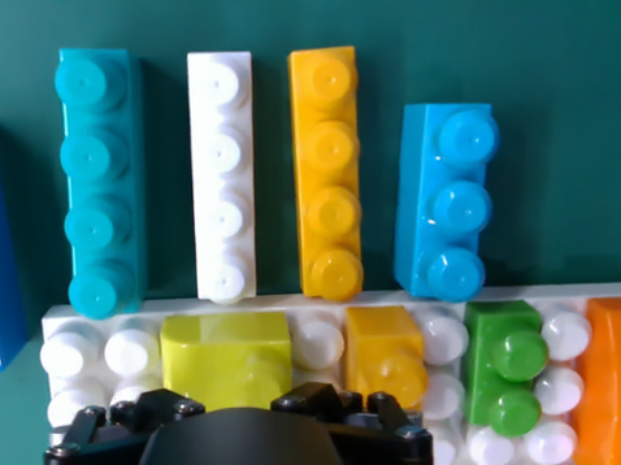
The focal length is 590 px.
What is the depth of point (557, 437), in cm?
31.5
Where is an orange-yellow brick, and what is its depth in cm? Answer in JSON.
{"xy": [385, 339], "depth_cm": 27.6}
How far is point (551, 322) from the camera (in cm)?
30.2
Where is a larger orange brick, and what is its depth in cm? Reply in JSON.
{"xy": [612, 414], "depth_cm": 29.4}
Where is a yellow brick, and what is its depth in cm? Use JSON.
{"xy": [321, 68], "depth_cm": 27.3}
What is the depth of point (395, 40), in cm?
30.8
